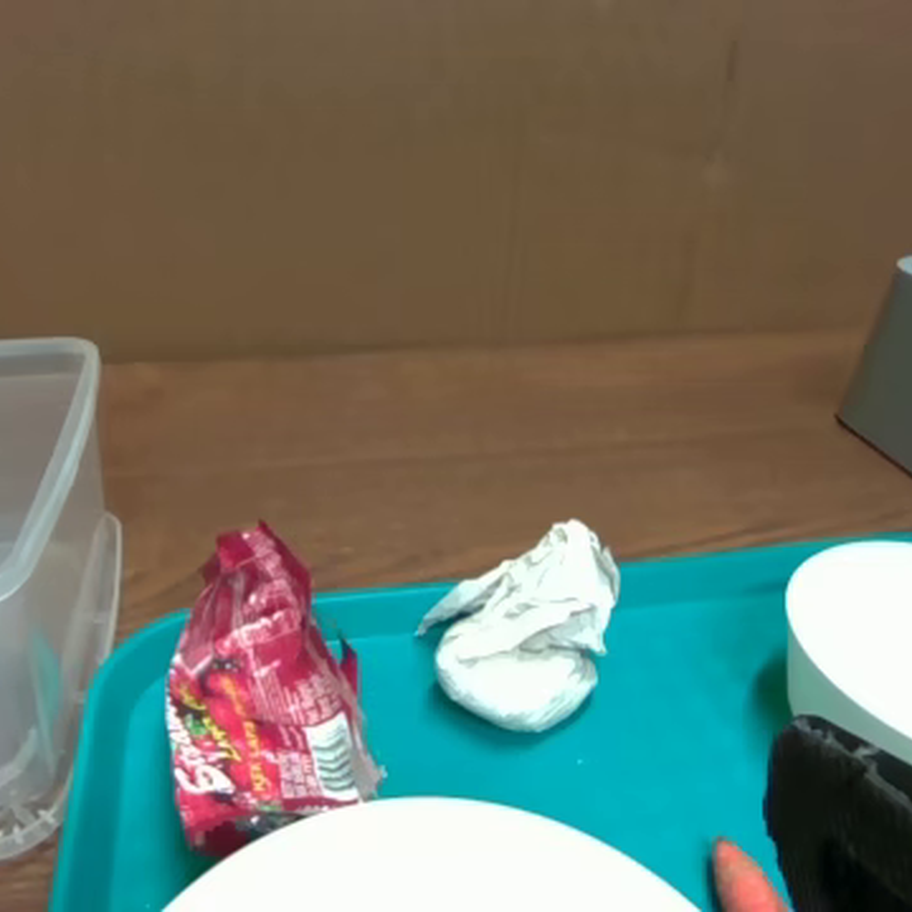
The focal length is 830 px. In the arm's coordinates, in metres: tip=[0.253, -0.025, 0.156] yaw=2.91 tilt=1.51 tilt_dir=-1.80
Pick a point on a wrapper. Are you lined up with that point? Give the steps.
Wrapper: pixel (264, 697)
Where the gripper would land if lowered straight down: below the image
Offset right in the image ≈ -0.037 m
Offset up in the image ≈ 0.144 m
Image right, in the arm's axes = (cos(yaw), sin(yaw)) = (cos(2.91), sin(2.91)) = (-0.973, 0.230)
Image up, in the arm's axes = (-sin(yaw), cos(yaw)) = (-0.230, -0.973)
Move = offset right * image right + offset up * image up = -0.037 * (-0.973, 0.230) + 0.144 * (-0.230, -0.973) = (0.003, -0.149) m
Target = tip + move = (0.253, -0.025) + (0.003, -0.149) = (0.256, -0.174) m
Distance to move = sqrt(0.003^2 + (-0.149)^2) = 0.149 m
Lined up (within 0.02 m)? 0.149 >= 0.02, so no
